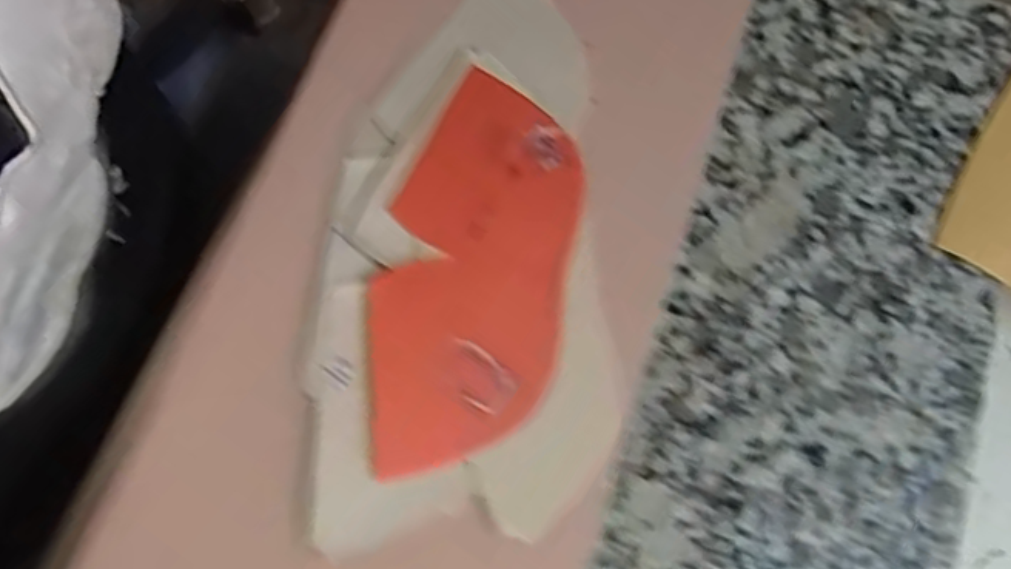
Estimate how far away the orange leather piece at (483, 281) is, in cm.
32.3
